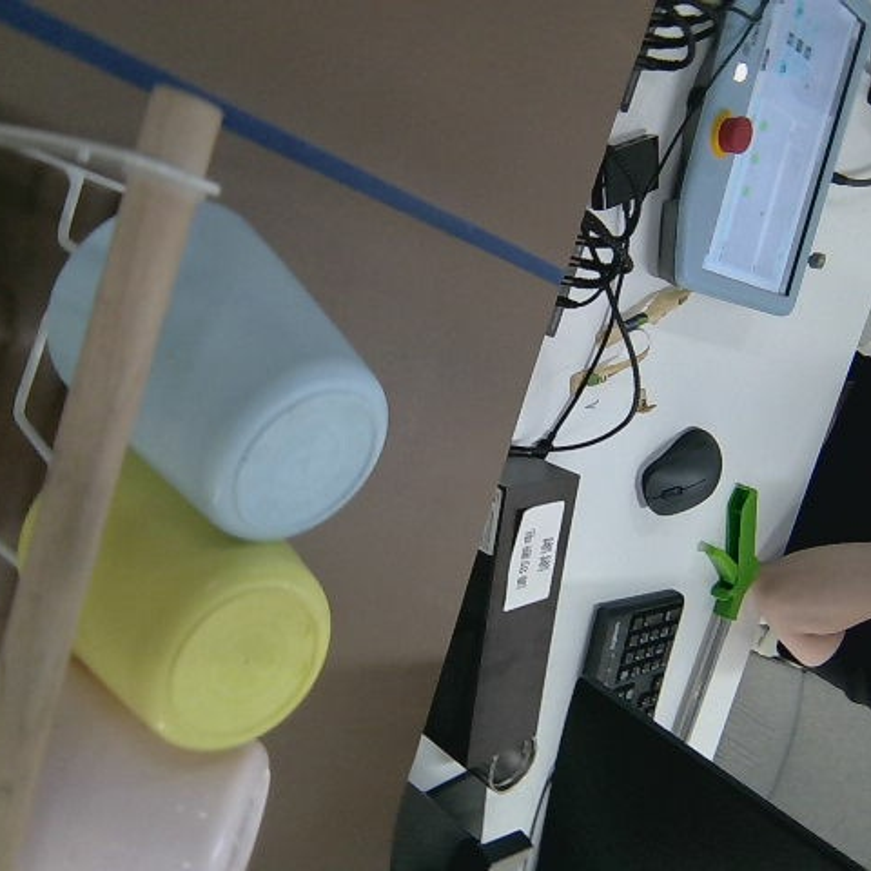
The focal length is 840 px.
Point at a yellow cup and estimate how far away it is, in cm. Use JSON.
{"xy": [205, 625], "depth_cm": 21.6}
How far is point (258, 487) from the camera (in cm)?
21.6
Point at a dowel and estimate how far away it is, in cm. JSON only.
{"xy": [180, 126], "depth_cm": 16.0}
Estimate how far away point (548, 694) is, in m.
0.80
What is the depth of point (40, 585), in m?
0.17
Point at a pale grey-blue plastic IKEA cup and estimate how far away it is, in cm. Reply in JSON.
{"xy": [265, 412], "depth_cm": 20.6}
